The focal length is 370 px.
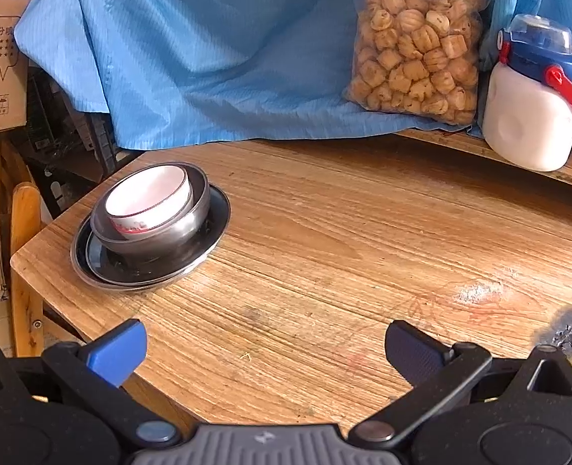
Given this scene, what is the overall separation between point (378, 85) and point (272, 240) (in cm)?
23.2

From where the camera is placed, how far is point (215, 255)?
1.253ft

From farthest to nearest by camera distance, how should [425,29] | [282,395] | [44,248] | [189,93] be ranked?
[189,93], [44,248], [425,29], [282,395]

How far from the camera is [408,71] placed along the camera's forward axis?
388mm

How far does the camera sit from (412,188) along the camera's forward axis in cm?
45.0

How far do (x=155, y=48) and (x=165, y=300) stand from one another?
14.91 inches

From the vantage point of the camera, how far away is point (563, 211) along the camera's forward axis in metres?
0.396

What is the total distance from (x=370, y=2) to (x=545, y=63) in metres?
0.219

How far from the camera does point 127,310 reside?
1.084 ft

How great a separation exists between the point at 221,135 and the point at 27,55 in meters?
0.321

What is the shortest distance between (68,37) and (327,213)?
40.5 centimetres

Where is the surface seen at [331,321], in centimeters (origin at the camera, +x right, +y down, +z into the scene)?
(3.9, 7.6, 31.4)

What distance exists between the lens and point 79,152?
25.65 inches

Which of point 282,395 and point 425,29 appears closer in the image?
point 282,395

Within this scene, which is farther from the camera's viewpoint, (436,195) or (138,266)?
(436,195)

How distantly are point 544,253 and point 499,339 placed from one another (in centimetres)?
14.3

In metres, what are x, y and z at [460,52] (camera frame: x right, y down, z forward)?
(0.201, -0.203, 0.354)

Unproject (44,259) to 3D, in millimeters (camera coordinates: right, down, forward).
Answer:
(-292, 33, 384)

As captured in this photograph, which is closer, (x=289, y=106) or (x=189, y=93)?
(x=289, y=106)

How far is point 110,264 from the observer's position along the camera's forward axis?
1.120ft

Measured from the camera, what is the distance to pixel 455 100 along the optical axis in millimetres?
386

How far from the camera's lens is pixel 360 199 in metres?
0.439

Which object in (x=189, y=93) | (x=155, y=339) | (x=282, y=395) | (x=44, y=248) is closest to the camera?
(x=282, y=395)
